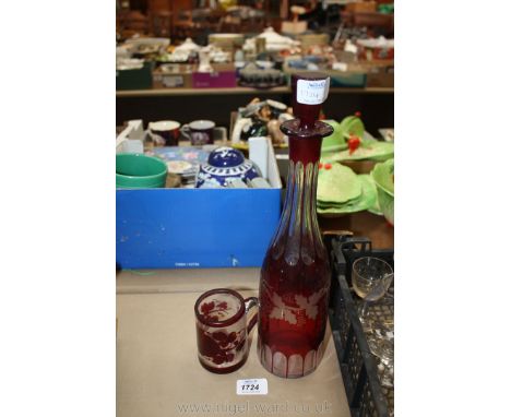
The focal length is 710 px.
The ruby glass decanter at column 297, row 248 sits 0.845 m from the camera.
